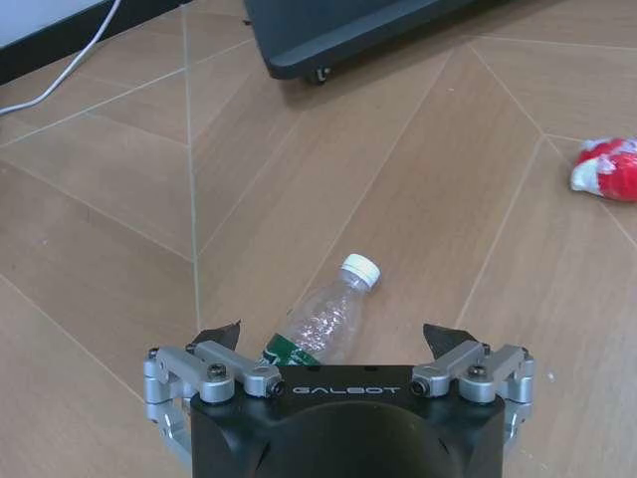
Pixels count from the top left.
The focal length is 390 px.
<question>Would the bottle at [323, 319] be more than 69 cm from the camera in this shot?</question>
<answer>nope</answer>
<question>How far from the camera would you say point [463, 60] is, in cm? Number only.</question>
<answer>48</answer>
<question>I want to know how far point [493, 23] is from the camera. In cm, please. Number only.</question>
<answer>50</answer>
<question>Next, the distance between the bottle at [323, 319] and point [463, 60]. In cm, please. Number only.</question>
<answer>38</answer>
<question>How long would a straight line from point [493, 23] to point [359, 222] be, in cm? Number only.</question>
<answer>33</answer>
